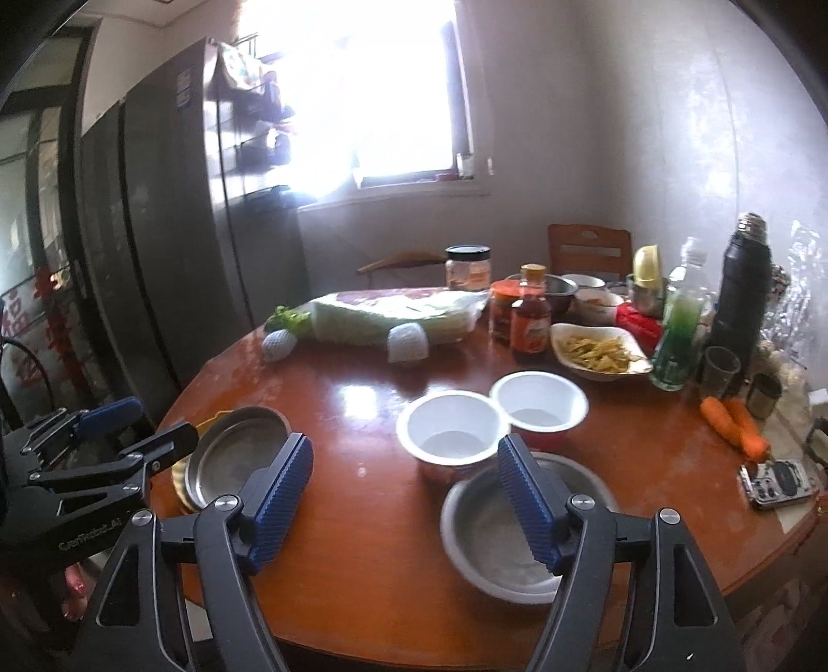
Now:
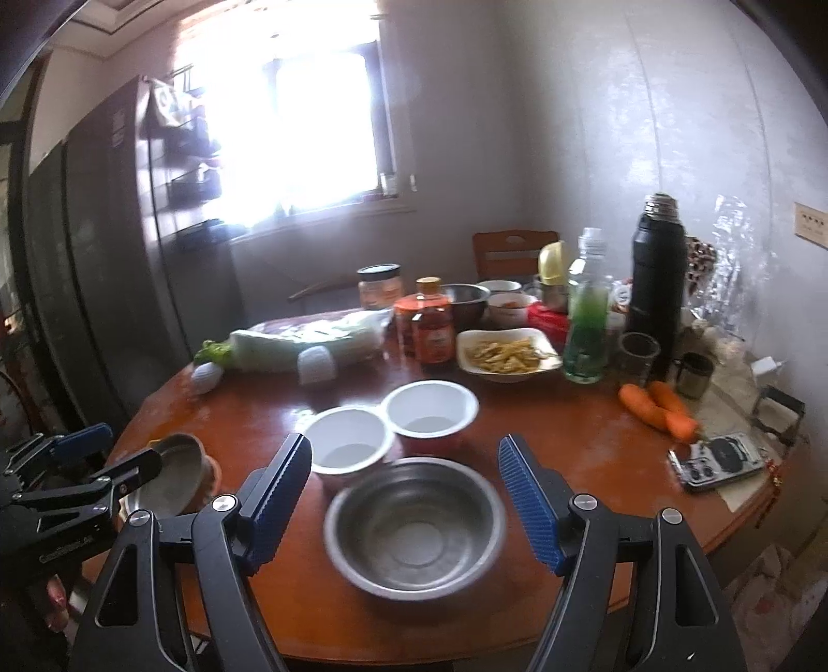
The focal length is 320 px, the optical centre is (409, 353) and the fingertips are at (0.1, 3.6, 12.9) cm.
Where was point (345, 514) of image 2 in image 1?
[461, 506]
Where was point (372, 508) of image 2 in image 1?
[484, 503]
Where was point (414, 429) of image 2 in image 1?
[526, 422]
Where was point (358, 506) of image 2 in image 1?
[471, 499]
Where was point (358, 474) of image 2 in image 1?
[475, 464]
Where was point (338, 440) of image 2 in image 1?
[439, 426]
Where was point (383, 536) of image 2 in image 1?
[490, 533]
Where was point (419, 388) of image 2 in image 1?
[526, 378]
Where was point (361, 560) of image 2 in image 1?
[471, 558]
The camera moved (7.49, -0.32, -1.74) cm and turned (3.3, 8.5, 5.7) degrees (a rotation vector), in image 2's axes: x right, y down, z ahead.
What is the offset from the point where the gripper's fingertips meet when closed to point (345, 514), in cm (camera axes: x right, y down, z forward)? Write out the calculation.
In image 1: (461, 506)
Lens distortion: too large to triangulate
Depth ≈ 24.8 cm
Right of the camera ≈ -5.5 cm
Down from the camera ≈ 13.9 cm
Offset = (right, down, depth) - fingertips = (-5.5, 13.9, 24.8) - (0.1, 3.6, 12.9) = (-5.6, 10.3, 11.9) cm
Between the fingers? no
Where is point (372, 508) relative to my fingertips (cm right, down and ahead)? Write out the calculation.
In image 1: (484, 503)
Lens distortion: too large to triangulate
Depth ≈ 27.1 cm
Right of the camera ≈ -3.4 cm
Down from the camera ≈ 14.4 cm
Offset = (right, down, depth) - fingertips = (-3.4, 14.4, 27.1) - (0.1, 3.6, 12.9) = (-3.5, 10.8, 14.2) cm
Between the fingers? no
